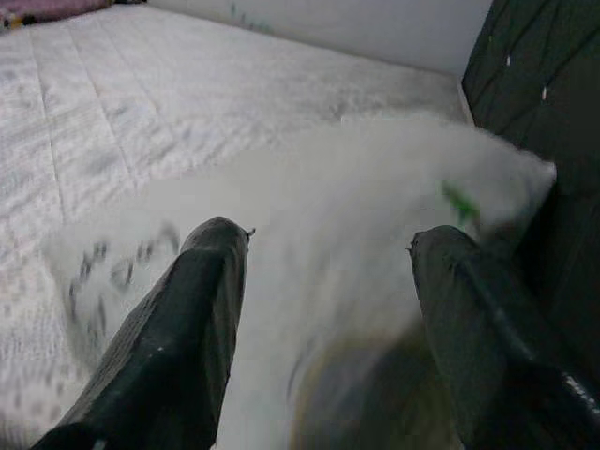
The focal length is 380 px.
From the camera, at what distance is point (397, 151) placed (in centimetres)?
38.6

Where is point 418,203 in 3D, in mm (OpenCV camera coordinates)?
(101, -15, 325)

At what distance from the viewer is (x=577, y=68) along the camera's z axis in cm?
53.2

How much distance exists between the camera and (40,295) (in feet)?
1.27

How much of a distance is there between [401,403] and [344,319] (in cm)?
6.7

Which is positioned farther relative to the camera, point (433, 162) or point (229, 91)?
point (229, 91)

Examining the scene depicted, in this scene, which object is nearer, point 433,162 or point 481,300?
point 481,300

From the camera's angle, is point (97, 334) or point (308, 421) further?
point (97, 334)

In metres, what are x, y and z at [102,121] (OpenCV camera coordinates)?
(-0.356, -0.181, 0.688)

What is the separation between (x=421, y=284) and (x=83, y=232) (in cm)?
31.3

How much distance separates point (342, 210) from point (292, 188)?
49mm

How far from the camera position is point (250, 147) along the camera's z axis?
2.279 ft

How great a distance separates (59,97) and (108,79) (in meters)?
0.13

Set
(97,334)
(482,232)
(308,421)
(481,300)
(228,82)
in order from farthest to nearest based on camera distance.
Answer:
(228,82)
(482,232)
(97,334)
(308,421)
(481,300)

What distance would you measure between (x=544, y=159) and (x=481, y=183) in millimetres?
250

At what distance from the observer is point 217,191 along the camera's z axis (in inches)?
12.86

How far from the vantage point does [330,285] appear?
0.827 ft

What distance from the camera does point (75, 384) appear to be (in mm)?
325

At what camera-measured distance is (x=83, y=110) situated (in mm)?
709

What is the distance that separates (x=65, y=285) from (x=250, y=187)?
16.7cm

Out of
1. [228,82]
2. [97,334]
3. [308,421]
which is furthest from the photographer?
[228,82]

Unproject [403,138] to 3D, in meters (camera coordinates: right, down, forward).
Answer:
(0.115, -0.092, 0.422)

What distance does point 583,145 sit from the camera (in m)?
0.47
